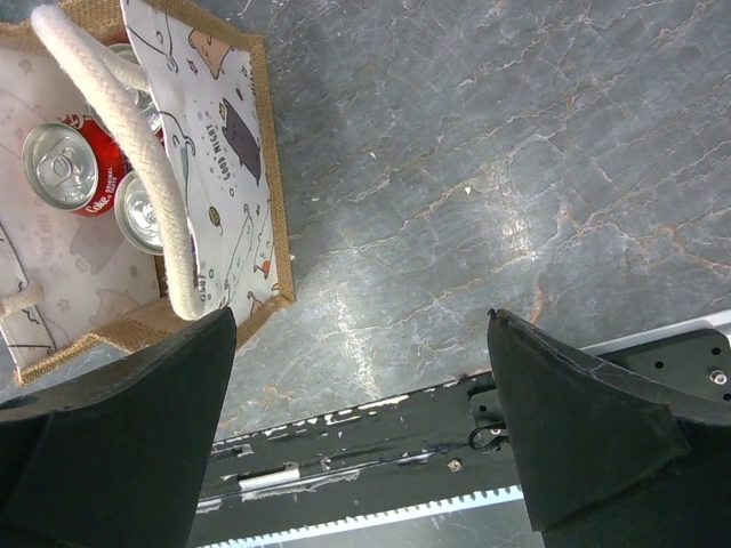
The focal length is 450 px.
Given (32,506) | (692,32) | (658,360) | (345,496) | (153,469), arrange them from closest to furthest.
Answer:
(32,506) < (153,469) < (692,32) < (658,360) < (345,496)

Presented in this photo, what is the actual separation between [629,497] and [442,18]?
331 mm

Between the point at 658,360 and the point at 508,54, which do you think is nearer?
the point at 508,54

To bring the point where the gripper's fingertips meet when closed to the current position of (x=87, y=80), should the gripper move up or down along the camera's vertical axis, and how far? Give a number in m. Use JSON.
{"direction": "up", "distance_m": 0.073}

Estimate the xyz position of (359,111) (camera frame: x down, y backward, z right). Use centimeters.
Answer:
(-12.7, -34.5, -0.5)

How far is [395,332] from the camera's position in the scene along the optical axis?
386 mm

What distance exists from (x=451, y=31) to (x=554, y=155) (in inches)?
4.62

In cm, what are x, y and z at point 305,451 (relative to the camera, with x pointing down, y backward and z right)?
(17.2, -43.3, -5.8)

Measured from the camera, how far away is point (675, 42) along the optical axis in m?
0.30

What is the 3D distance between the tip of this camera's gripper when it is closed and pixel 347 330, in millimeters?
246

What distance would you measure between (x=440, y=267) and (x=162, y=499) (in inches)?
11.56

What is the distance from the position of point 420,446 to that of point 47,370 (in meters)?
0.30

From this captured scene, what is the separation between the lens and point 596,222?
33.4 centimetres

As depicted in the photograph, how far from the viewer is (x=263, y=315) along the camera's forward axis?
34.5cm

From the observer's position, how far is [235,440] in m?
0.45

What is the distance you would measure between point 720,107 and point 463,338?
0.24 meters

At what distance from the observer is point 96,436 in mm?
72

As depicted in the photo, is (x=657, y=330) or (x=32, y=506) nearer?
(x=32, y=506)

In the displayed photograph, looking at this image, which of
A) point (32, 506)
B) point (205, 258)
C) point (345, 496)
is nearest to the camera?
point (32, 506)

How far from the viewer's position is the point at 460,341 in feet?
1.24

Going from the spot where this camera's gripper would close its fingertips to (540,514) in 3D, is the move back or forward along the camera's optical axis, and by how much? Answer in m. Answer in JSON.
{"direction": "back", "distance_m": 0.043}

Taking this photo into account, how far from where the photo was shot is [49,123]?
0.874 feet

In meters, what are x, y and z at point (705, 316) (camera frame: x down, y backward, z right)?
(0.032, -0.337, 0.260)

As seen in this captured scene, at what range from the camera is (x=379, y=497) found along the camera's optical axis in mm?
429

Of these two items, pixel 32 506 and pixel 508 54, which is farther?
pixel 508 54

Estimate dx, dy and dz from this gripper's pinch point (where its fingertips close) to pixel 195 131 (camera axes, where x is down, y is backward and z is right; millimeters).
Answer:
(-95, -92, -90)

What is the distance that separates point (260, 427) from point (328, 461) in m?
0.07
